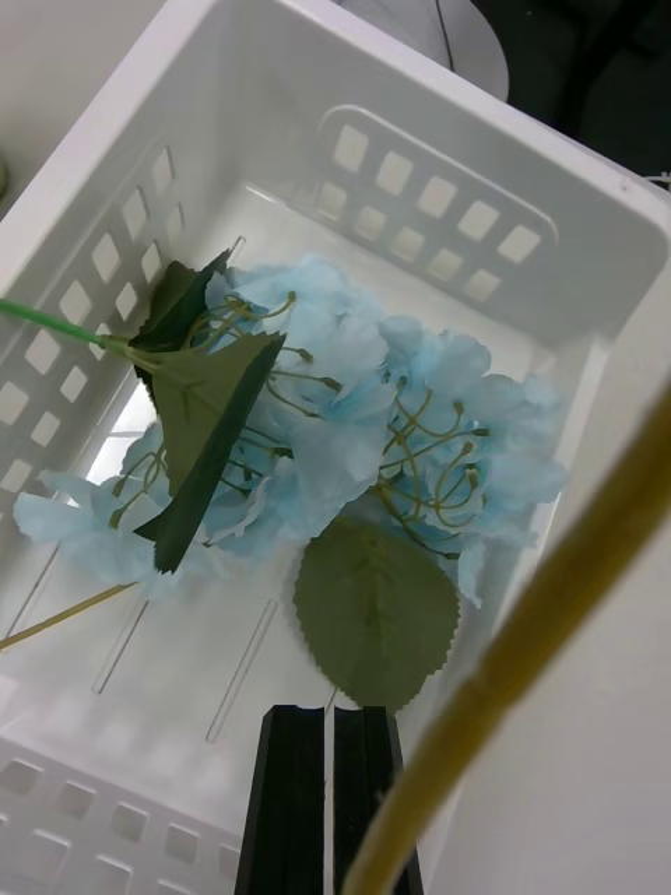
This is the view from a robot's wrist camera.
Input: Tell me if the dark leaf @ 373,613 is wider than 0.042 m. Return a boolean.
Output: true
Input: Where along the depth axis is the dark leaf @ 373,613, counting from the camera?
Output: 0.284 m
